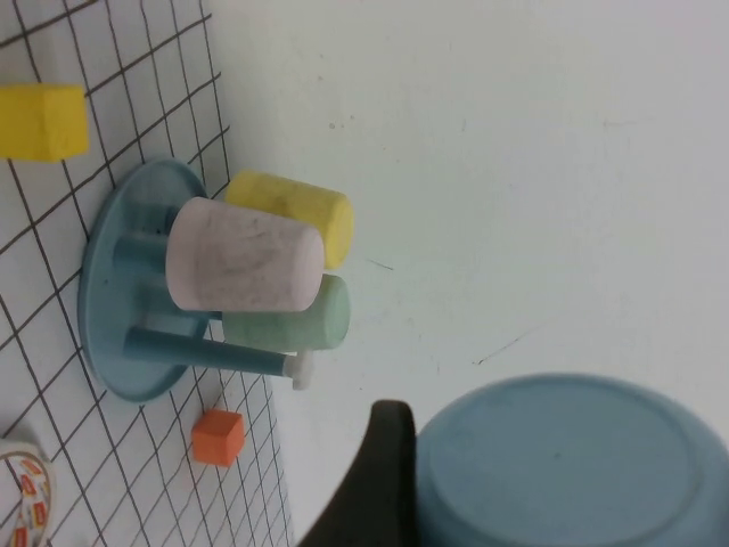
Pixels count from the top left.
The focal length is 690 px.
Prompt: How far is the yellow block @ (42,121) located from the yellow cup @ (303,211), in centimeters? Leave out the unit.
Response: 20.0

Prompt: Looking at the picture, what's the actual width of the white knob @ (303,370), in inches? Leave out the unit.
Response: 0.8

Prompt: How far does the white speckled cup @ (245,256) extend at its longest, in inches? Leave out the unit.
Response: 4.2

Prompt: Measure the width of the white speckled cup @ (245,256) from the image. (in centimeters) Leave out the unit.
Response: 6.9

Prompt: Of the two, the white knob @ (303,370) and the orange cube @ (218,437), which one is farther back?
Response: orange cube

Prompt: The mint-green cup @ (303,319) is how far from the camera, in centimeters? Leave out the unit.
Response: 53.1

